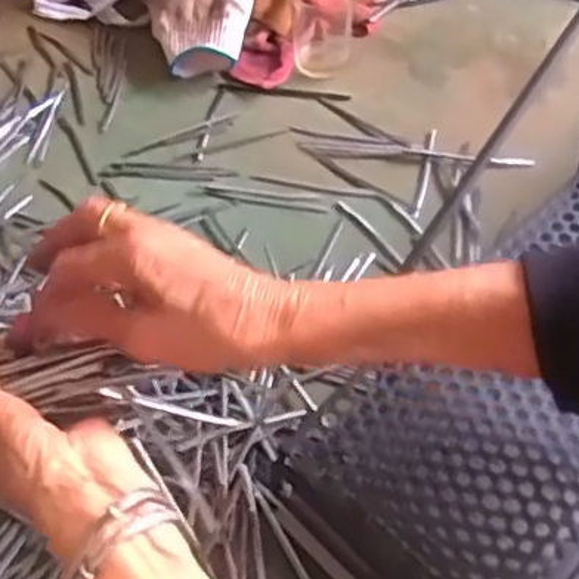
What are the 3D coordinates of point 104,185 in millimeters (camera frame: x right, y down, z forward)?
(-159, -89, 705)

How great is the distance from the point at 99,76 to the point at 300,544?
49.1 centimetres

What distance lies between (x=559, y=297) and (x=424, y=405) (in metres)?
0.117

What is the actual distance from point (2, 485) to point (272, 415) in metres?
0.198

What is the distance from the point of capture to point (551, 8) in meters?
0.809

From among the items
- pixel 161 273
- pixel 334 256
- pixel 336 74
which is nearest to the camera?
pixel 161 273

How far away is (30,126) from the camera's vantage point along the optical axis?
0.755 meters

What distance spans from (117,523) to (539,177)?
0.467 meters

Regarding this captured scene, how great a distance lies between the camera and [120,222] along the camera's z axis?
1.431ft

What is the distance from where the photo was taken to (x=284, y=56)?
0.783m

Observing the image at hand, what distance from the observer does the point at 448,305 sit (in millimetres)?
390

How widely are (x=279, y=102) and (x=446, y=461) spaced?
40.2 centimetres

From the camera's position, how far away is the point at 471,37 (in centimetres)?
79.6

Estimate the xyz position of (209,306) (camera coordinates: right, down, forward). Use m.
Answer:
(-0.038, 0.007, 0.394)

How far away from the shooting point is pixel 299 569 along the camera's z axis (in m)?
0.504

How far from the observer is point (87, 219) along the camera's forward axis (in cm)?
44.7

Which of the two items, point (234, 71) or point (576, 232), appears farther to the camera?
point (234, 71)

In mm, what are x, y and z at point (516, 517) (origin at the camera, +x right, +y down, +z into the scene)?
(111, 110, 443)

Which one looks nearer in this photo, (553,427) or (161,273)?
(161,273)

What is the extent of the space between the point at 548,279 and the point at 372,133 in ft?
1.223

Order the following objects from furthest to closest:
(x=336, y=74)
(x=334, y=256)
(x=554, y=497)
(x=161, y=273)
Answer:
(x=336, y=74), (x=334, y=256), (x=554, y=497), (x=161, y=273)

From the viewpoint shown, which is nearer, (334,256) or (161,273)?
(161,273)

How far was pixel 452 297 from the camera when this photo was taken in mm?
390
